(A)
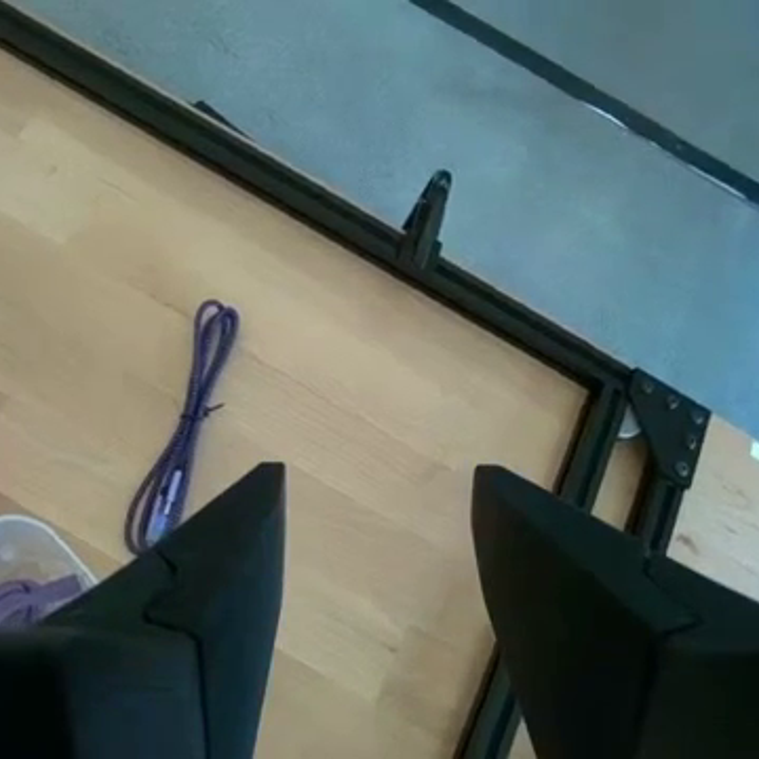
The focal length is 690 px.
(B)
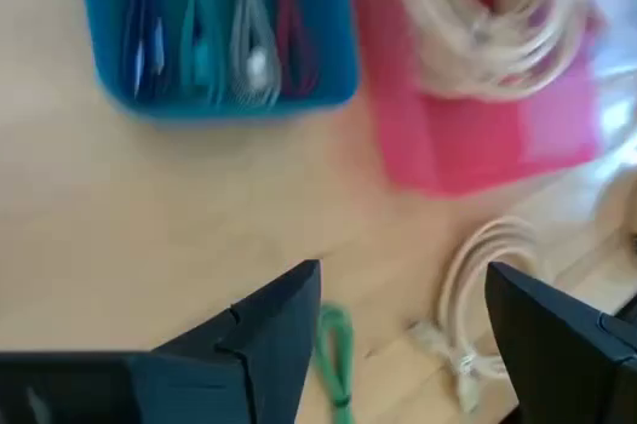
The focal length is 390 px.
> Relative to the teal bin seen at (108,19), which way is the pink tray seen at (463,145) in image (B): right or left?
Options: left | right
right
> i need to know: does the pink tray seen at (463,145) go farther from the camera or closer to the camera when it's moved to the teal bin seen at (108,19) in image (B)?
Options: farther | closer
closer
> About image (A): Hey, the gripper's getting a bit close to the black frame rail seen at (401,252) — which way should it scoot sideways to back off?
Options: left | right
left
